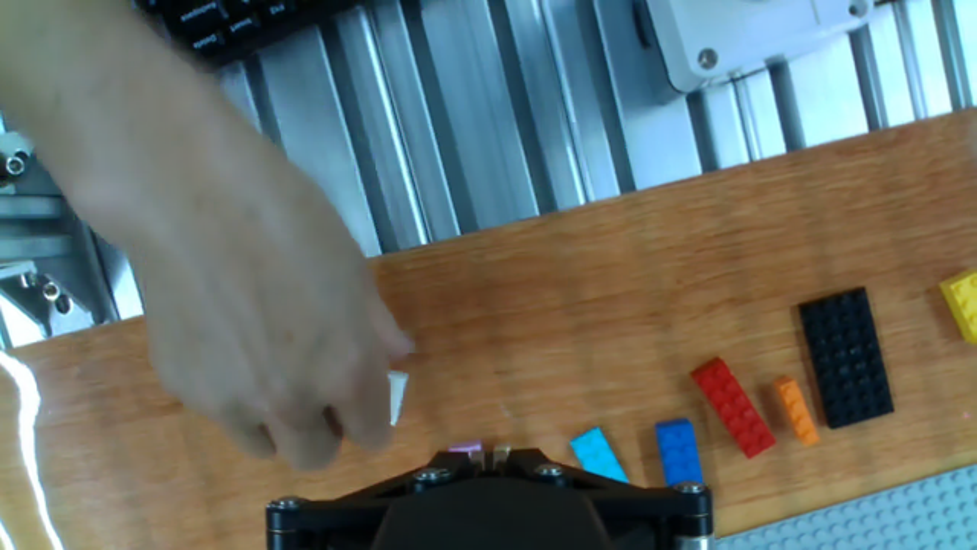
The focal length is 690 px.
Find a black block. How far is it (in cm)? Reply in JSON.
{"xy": [846, 356], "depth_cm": 33.2}
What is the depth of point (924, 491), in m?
0.339
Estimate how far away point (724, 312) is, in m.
0.336
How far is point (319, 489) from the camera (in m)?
0.349
